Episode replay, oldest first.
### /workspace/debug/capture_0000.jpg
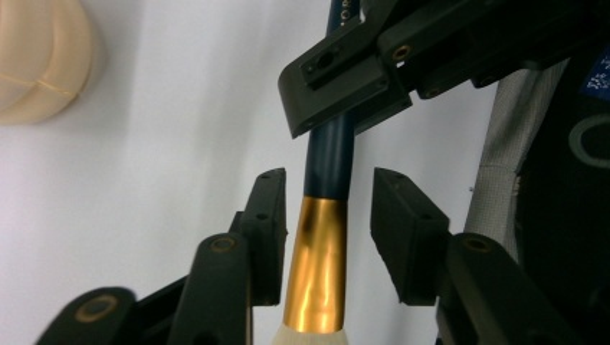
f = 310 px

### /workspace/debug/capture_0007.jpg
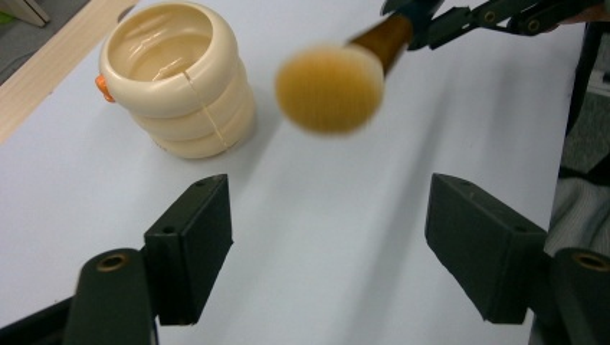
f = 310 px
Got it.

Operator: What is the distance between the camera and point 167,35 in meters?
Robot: About 0.266 metres.
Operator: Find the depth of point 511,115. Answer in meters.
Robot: About 0.292 metres.
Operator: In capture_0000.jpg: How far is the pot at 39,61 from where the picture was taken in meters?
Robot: About 0.163 metres.
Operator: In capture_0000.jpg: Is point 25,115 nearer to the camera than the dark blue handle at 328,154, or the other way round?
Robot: The dark blue handle at 328,154.
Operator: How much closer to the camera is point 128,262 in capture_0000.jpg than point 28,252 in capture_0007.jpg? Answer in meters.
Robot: 0.048 metres.
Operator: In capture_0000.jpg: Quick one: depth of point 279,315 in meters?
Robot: About 0.226 metres.
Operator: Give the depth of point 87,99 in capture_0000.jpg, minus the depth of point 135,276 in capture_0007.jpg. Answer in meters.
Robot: 0.147 metres.
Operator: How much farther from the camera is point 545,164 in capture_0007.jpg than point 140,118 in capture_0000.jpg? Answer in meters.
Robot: 0.059 metres.
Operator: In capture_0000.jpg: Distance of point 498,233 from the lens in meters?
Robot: About 0.223 metres.
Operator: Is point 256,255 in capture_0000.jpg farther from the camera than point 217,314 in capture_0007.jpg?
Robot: No.
